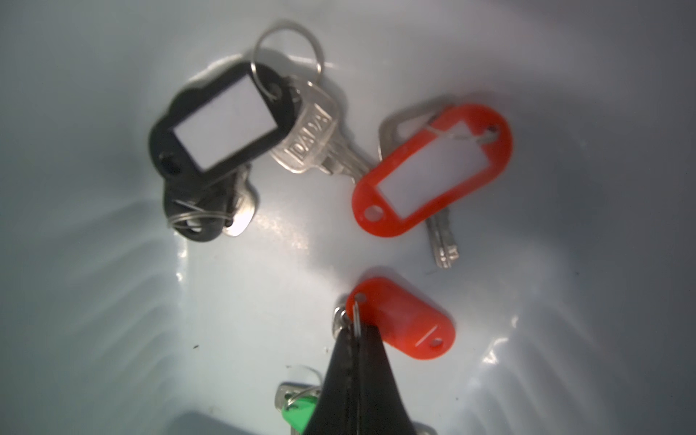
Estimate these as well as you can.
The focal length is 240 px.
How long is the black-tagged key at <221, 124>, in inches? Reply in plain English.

It measures roughly 1.7 inches.

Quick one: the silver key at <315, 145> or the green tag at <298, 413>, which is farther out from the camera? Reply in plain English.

The green tag lies farther out.

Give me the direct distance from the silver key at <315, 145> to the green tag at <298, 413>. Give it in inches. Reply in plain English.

I get 4.7 inches.

